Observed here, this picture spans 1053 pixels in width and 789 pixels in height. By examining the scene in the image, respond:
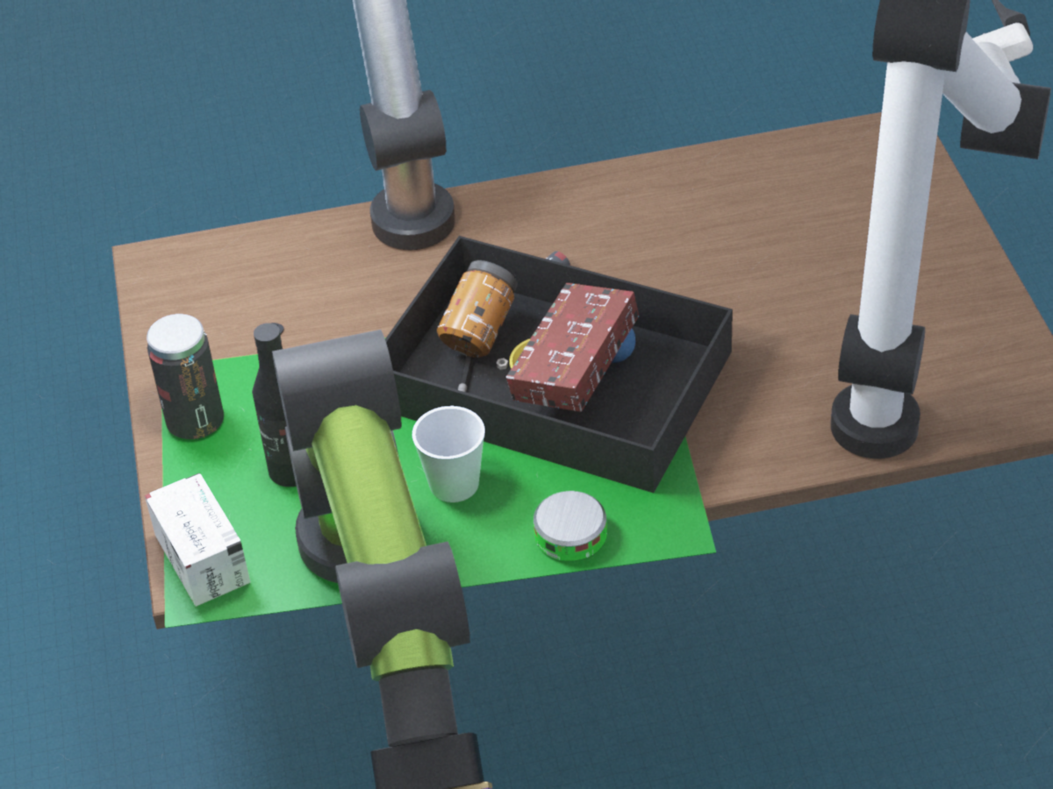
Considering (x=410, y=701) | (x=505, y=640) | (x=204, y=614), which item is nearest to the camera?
(x=410, y=701)

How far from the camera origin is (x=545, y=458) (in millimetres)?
2528

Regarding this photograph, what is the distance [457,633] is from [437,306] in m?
0.724

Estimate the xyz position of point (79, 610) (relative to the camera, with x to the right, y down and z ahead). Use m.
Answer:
(-0.692, 0.335, 3.223)

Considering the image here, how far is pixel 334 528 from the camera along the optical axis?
238.3 cm

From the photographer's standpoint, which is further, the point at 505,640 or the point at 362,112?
the point at 505,640

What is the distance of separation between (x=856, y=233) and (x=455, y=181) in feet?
4.163

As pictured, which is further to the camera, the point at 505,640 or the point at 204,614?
the point at 505,640

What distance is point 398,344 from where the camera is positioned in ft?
8.594

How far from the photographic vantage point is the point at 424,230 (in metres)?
2.793

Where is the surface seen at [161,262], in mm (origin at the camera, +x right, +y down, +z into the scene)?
(-495, -179, 2824)

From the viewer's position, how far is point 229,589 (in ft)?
7.893

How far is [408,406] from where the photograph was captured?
8.443ft

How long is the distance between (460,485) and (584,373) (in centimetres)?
20.0

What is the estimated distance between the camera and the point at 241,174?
12.982ft

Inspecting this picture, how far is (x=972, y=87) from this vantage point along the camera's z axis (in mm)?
2247

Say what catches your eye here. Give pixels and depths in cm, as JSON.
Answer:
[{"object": "box", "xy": [573, 346], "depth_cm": 252.7}]

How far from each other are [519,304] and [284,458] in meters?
0.416
